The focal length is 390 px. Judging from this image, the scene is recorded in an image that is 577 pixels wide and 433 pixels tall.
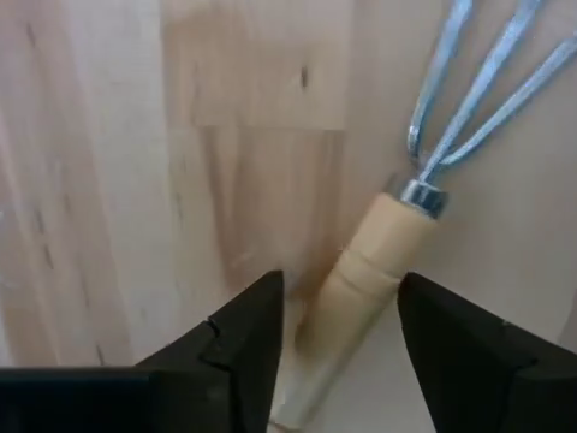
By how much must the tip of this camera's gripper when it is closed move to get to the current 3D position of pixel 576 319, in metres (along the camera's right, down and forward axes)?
(0.070, 0.010, 0.001)

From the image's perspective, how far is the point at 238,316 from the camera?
77 millimetres

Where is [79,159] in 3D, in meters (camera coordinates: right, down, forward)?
(-0.045, -0.012, 0.085)

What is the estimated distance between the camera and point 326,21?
78 millimetres

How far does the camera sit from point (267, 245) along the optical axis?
3.71 inches

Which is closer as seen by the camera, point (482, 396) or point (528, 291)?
point (482, 396)

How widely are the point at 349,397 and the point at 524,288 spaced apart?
0.059 meters

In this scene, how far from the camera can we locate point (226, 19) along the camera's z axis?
77 millimetres

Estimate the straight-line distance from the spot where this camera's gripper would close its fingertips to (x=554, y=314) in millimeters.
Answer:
63

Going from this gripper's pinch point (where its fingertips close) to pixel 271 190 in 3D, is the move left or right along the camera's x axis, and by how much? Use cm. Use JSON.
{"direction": "left", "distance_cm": 1.9}

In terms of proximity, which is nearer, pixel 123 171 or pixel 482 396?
pixel 482 396

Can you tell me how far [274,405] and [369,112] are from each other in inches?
3.24

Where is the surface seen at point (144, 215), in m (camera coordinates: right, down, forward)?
(-0.033, 0.000, 0.091)

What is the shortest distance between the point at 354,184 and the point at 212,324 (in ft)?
0.145

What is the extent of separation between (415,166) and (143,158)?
62 millimetres

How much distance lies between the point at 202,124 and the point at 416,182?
0.050 m

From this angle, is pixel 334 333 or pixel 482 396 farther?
pixel 334 333

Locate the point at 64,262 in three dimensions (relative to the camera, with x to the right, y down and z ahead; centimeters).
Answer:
(-5.3, 1.1, 9.4)

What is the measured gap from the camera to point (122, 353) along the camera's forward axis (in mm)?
104

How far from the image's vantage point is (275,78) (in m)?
0.082

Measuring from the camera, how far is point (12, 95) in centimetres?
8.0

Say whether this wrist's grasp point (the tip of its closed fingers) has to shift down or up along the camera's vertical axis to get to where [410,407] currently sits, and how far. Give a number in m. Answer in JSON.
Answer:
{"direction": "down", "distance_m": 0.039}

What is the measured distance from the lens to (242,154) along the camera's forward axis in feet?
0.286

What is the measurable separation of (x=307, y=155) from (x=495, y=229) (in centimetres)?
5.3

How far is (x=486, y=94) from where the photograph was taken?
85 millimetres
